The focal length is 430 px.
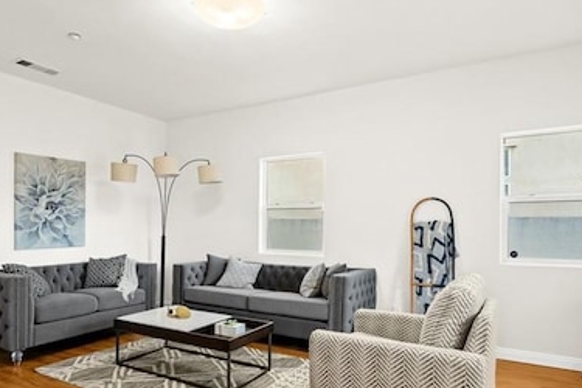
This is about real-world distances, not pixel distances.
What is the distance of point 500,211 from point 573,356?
1.37 metres

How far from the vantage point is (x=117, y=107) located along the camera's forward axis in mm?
5722

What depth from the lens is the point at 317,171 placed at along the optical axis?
5267 millimetres

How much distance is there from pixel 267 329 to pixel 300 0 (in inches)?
96.7

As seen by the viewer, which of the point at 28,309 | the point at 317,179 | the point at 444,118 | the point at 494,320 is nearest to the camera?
the point at 494,320

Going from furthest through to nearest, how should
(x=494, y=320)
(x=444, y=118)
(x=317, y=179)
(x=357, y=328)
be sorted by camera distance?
(x=317, y=179) → (x=444, y=118) → (x=357, y=328) → (x=494, y=320)

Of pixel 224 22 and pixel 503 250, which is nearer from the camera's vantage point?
pixel 224 22

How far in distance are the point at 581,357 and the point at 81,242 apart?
5.31 m

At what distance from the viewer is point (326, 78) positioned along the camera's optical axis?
472cm

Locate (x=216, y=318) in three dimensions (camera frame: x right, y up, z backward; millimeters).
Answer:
(-636, -1070, -3581)

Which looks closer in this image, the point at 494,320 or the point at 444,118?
the point at 494,320

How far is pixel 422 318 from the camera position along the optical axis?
2.70 meters

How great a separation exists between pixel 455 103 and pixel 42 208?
4.54m

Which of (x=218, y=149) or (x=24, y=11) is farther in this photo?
(x=218, y=149)

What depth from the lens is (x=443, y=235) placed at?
14.0 feet

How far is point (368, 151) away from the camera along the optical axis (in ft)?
15.9

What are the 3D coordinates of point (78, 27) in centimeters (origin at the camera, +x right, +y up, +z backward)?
(-169, 131, -350)

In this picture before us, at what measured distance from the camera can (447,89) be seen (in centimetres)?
445

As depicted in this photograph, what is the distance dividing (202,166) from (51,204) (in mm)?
1787

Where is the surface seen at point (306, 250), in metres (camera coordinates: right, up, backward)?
(0.18, -0.71, -5.23)

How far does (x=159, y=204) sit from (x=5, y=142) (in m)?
2.19

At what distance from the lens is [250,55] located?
410 centimetres

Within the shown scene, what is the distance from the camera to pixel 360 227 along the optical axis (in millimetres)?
4815
